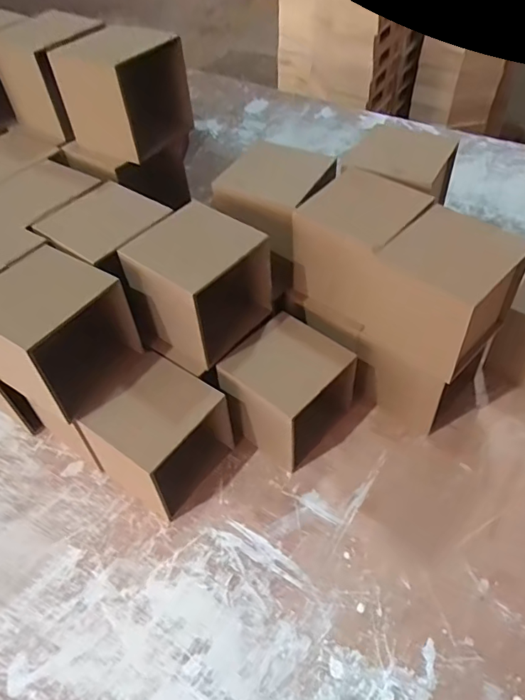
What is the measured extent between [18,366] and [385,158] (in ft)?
1.591

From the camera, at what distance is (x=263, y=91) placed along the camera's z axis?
1233mm

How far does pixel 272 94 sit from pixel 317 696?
120.5cm

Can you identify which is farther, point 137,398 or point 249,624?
point 137,398

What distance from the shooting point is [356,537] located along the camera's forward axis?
1.741ft

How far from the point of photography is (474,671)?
1.452 feet

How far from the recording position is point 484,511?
532 millimetres

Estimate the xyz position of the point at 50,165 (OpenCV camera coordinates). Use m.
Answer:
(-0.264, -0.229, 0.630)

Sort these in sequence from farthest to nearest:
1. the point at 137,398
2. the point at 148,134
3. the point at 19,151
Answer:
the point at 19,151 → the point at 148,134 → the point at 137,398

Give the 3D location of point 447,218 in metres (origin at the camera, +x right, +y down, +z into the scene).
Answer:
(0.180, -0.127, 0.492)

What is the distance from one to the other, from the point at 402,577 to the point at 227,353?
0.288 meters

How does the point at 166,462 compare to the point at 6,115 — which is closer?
the point at 166,462

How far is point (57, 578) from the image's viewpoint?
1.692 feet

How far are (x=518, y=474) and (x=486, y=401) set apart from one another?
0.107m

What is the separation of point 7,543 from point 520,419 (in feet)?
1.956

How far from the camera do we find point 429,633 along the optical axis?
0.465 metres

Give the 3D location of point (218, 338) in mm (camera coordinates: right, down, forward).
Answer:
(-46, -12, 530)

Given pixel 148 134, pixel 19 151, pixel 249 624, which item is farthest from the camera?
pixel 19 151

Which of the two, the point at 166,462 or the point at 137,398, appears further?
the point at 137,398

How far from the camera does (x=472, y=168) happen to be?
0.951m

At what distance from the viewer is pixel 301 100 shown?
118.9 centimetres

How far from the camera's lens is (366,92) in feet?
4.931

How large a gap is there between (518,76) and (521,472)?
2260 mm
